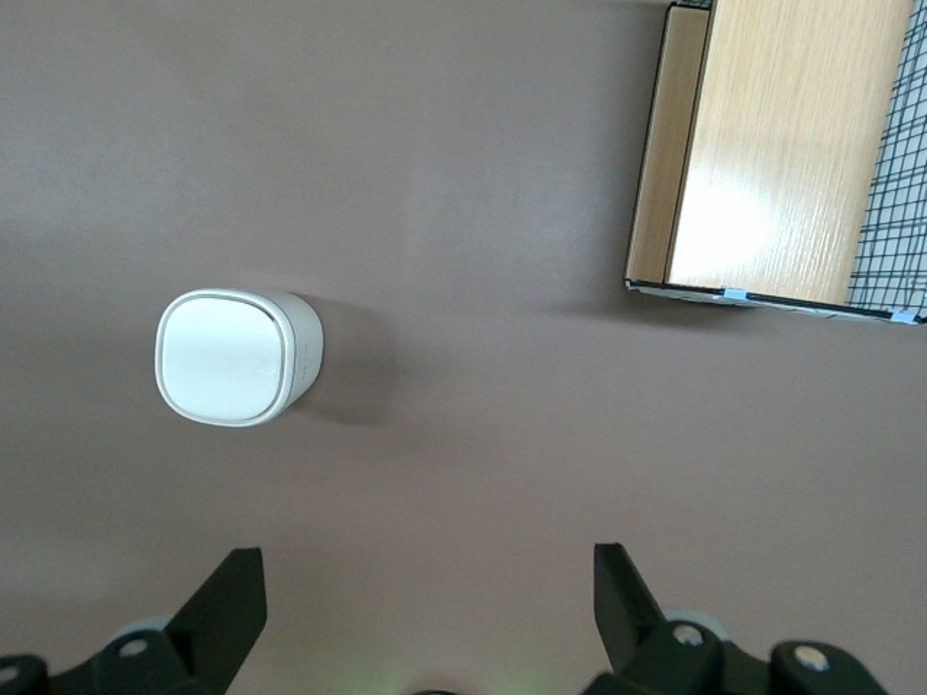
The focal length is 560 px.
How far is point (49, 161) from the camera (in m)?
0.636
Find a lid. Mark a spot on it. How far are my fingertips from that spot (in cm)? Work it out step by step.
Where the fingertips would meet: at (435, 540), depth ≈ 15.5 cm
Lid: at (220, 361), depth ≈ 52.6 cm
Forward = object depth − fingertip depth = 52.6 − 15.5 = 37.1 cm
Right of the fingertips ≈ -22.6 cm
Down from the fingertips ≈ -4.1 cm
Straight-line distance = √(forward² + right² + down²) = √(37.1² + (-22.6)² + (-4.1)²) = 43.6 cm
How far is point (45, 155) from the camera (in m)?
0.636
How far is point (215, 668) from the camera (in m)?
0.113
